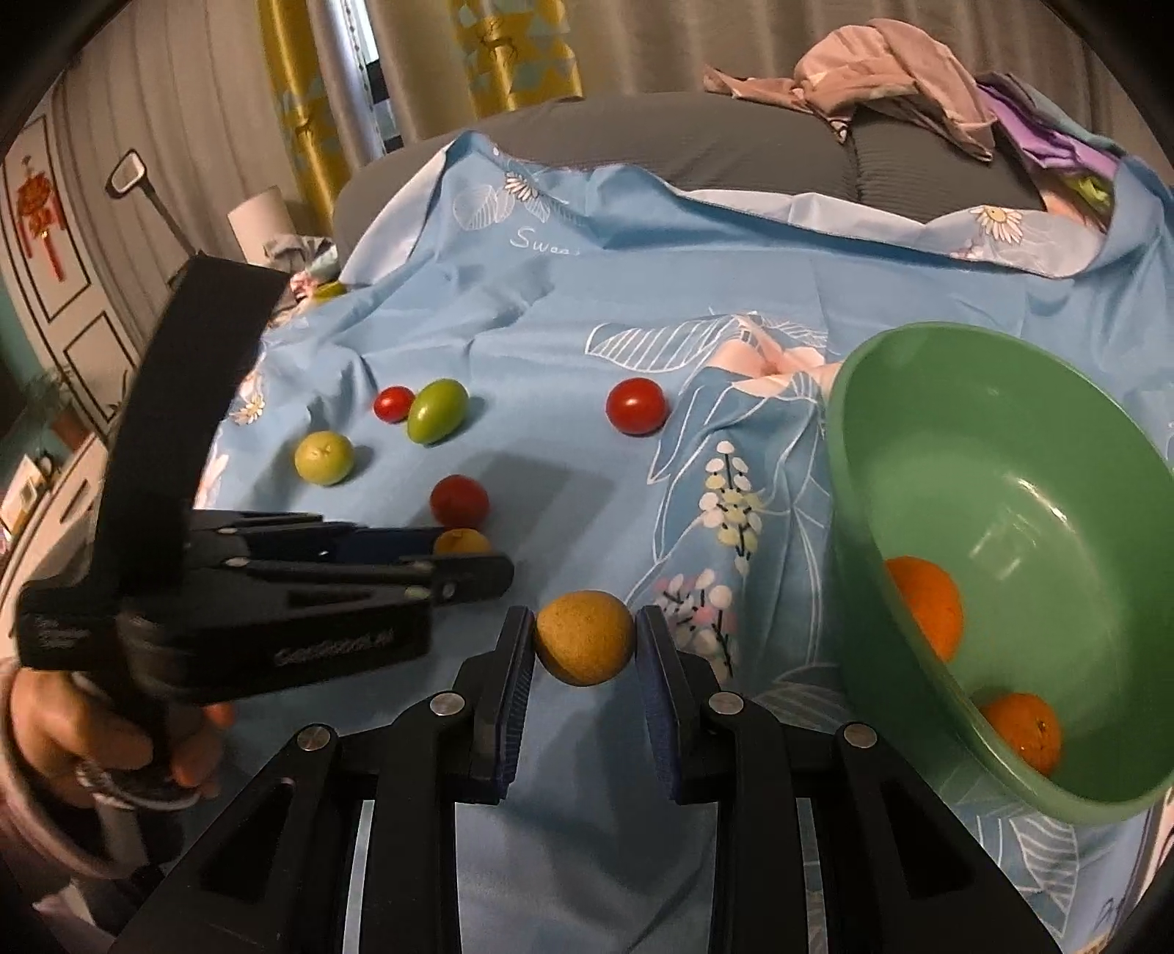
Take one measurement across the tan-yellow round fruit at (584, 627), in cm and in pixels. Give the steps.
Real size ≈ 2.5 cm
Opposite edges: (584, 591), (584, 687)
Size in the image = 687 − 591 = 96 px
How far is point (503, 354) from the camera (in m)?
0.284
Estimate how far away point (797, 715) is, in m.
0.131
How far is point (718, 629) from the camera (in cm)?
12.6
